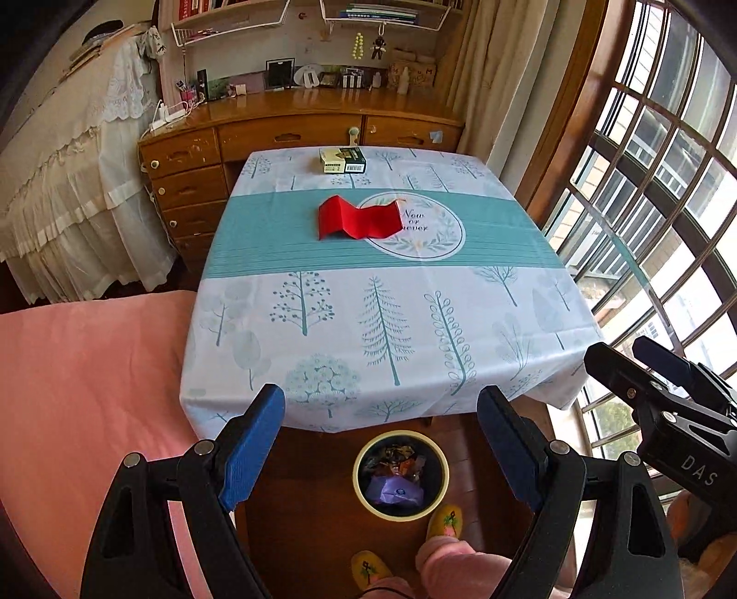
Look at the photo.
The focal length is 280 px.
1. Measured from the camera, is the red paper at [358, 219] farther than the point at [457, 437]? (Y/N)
N
